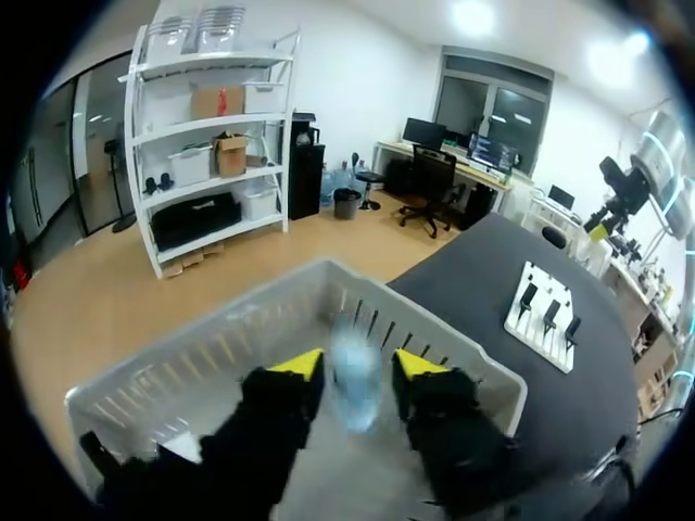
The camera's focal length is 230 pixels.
1. What depth would a depth sensor at the camera report for the point at (373, 252)? Tell me briefly.
Somewhere near 178 centimeters.
2. Is the point at (249, 211) more remote from the camera than the point at (530, 244)? (Y/N)
Y.
3. Is the point at (382, 131) more than 380 centimeters from where the picture was taken? (Y/N)
N.
4. how far away is the point at (189, 191) from the camera in this shot
Tell me briefly.
Roughly 111 centimeters from the viewpoint.
5. Quick one: depth of the point at (276, 162)? Answer in a sentence.
The depth is 168 centimeters.
6. the depth at the point at (482, 98)? Answer in a sentence.
The camera is 211 centimeters from the point at (482, 98).
7. distance the point at (382, 131) and the point at (373, 252)
Answer in a sentence.
It's about 169 centimeters.
